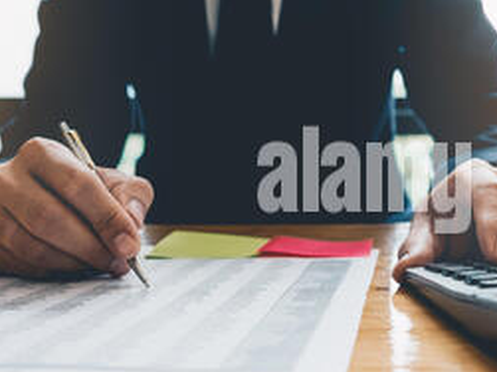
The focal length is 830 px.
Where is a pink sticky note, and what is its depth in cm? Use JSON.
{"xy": [315, 248], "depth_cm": 53.4}
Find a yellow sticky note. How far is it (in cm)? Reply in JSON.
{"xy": [206, 246], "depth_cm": 53.8}
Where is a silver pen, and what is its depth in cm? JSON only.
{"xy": [90, 163], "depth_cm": 45.6}
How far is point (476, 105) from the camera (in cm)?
73.2
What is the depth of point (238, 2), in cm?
75.0
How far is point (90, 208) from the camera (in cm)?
42.2
